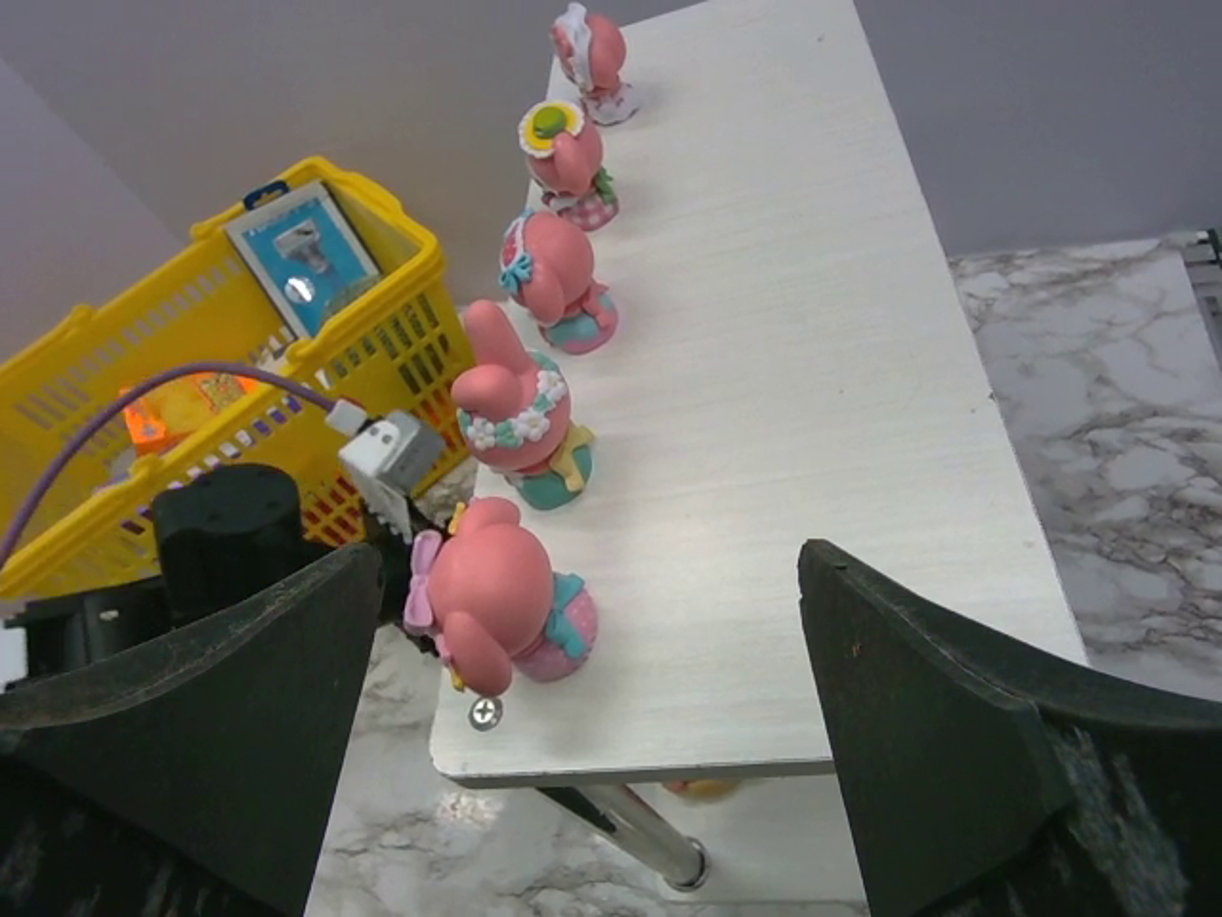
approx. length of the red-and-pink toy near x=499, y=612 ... 6 centimetres.
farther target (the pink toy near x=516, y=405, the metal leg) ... The metal leg.
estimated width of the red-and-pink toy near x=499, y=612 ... 4 centimetres.
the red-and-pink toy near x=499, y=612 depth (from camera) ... 21 centimetres.
